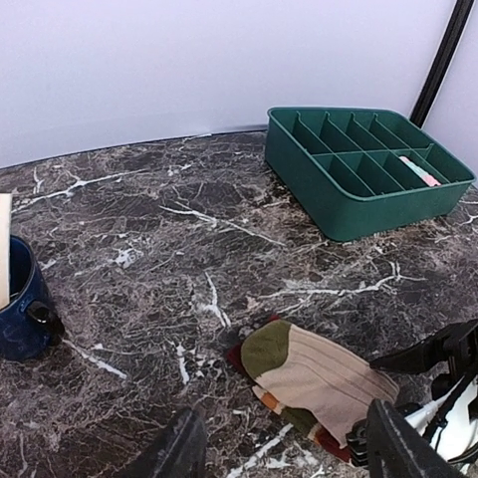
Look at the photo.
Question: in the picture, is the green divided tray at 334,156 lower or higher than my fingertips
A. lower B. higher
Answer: B

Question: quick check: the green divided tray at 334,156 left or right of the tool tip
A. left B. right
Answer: B

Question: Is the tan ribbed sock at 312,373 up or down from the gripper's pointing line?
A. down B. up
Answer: A

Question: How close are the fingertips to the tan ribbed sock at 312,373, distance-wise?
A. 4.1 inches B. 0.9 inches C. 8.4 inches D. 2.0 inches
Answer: C

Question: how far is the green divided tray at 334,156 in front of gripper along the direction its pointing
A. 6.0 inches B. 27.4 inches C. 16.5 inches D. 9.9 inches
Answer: C

